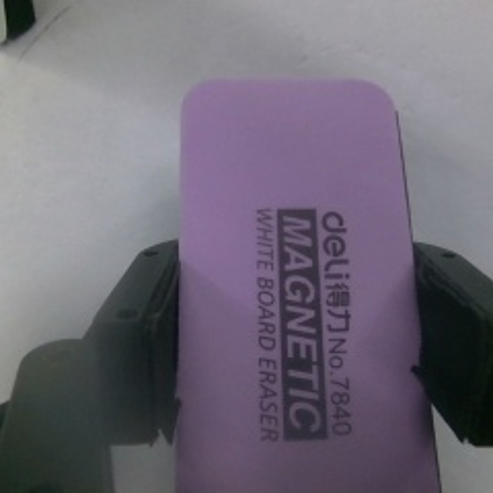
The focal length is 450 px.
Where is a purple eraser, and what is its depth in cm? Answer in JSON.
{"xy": [305, 411], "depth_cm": 8.2}
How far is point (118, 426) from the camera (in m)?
0.07
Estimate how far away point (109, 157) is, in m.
0.14
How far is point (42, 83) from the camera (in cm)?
14.7
